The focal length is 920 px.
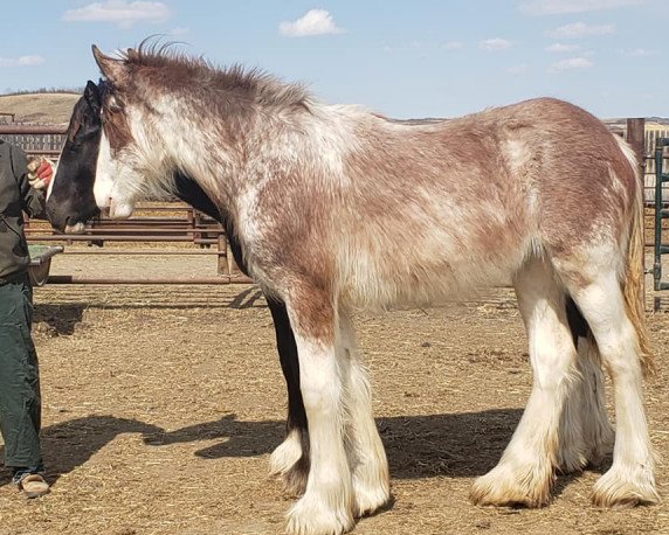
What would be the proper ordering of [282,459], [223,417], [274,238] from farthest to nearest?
[223,417] → [282,459] → [274,238]

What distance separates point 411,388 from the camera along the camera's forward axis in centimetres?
689

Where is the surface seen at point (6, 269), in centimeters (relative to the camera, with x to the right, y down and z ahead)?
(-165, 1, 465)

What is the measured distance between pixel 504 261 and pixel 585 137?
70 centimetres

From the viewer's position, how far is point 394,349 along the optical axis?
826 cm

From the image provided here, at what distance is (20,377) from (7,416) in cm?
21

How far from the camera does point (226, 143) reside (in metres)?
4.28

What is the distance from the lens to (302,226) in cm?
409

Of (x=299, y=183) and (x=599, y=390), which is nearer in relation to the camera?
(x=299, y=183)

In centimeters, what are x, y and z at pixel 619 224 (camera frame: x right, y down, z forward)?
(133, -20, 433)

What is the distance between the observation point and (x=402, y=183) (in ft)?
13.9

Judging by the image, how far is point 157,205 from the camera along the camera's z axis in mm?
20154

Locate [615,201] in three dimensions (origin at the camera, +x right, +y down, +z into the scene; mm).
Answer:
(1311, -308, 4314)

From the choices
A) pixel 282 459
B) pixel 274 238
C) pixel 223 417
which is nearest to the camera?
pixel 274 238

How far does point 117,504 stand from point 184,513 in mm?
390

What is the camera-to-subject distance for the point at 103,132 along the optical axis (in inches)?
173

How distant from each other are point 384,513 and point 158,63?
7.87 ft

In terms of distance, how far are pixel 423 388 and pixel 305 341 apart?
2981 millimetres

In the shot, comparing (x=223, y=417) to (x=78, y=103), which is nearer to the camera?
(x=78, y=103)

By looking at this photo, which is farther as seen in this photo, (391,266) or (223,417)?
(223,417)

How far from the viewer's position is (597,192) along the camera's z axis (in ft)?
14.0

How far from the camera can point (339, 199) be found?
4162 millimetres

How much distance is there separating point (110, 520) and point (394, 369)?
3.57 m
